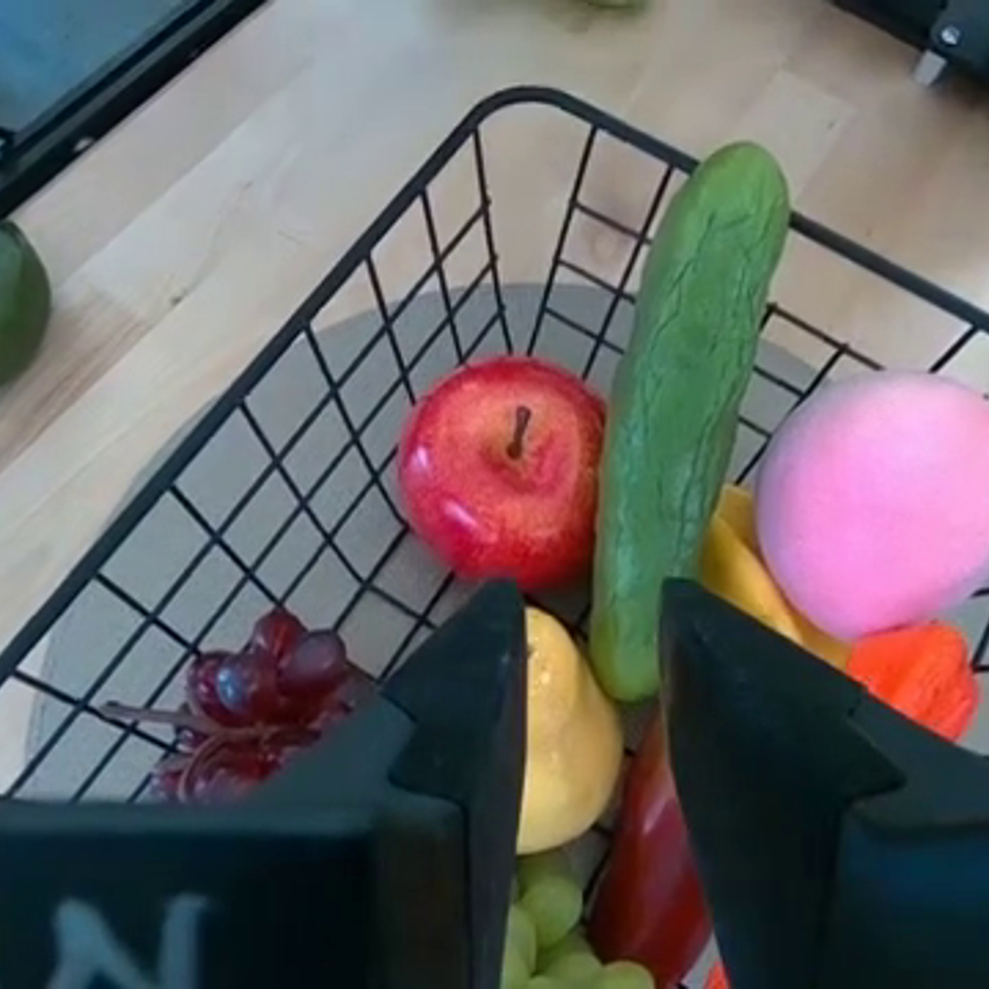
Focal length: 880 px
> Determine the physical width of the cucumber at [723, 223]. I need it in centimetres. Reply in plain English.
In reality, the cucumber at [723, 223] is 3.7 centimetres wide.
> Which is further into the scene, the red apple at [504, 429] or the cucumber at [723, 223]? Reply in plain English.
Of the red apple at [504, 429] and the cucumber at [723, 223], the one with the larger depth is the red apple.
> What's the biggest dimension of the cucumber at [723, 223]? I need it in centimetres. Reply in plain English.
The physical length of the cucumber at [723, 223] comes to roughly 16.4 centimetres.
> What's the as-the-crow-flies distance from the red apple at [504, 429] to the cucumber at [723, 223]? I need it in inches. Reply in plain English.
The distance separating the red apple at [504, 429] and the cucumber at [723, 223] is roughly 3.7 inches.
